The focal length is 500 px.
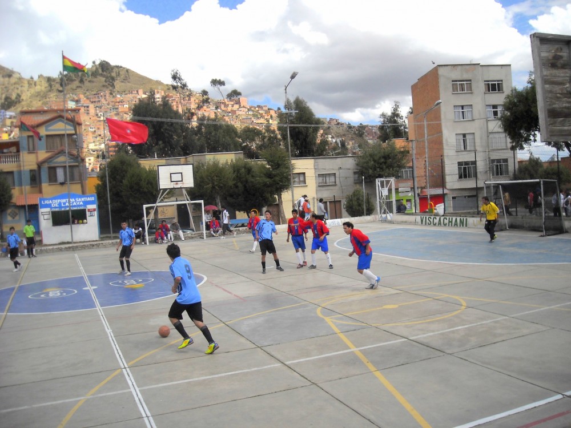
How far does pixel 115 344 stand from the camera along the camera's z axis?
8672 millimetres

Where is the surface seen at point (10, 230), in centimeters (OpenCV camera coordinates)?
(-1233, 73, 2220)

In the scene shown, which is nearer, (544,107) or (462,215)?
(544,107)

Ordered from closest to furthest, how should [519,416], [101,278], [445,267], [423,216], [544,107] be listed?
[519,416], [544,107], [445,267], [101,278], [423,216]

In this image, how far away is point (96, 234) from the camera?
33.1 metres

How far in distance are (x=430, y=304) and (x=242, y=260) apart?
34.4ft

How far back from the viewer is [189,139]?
73312mm

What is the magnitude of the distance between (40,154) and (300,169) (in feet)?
86.6

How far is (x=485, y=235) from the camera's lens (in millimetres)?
22172

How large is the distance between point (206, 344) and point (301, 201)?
18615mm

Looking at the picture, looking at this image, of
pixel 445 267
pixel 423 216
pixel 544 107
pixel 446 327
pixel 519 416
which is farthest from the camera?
pixel 423 216

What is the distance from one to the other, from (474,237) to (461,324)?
14.1 m

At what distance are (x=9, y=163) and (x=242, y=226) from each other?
25992 millimetres

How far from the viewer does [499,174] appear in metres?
53.0

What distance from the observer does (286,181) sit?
4794cm

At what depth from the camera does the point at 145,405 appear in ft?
19.4

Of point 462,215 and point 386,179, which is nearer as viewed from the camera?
point 462,215

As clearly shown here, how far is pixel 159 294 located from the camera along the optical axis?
1351 cm

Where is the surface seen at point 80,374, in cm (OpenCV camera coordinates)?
(-298, 234, 721)

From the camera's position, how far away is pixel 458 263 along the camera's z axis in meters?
15.1

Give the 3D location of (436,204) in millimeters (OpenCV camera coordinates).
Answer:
(15967, -1056, 52344)

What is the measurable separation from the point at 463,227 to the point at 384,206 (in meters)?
9.25
